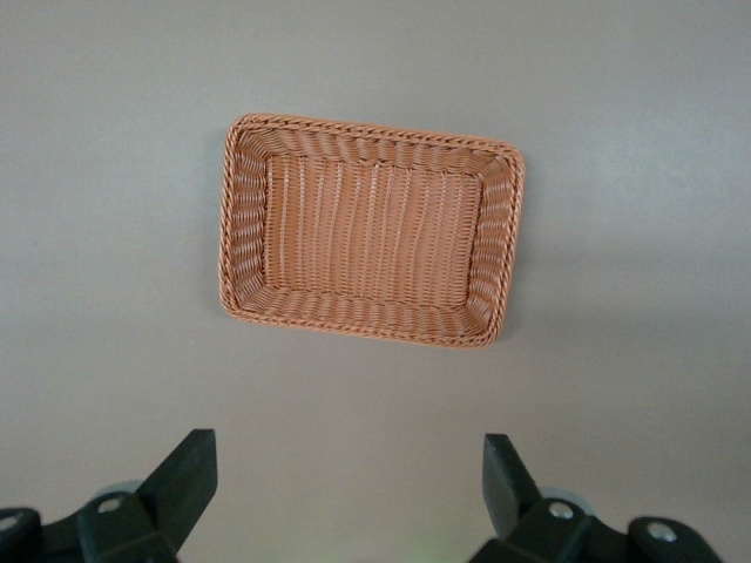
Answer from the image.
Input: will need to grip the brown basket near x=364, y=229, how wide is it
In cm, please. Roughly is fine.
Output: 24 centimeters.
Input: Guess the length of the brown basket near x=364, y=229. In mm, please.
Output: 343 millimeters.
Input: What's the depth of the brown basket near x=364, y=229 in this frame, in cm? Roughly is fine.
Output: 59 centimeters.
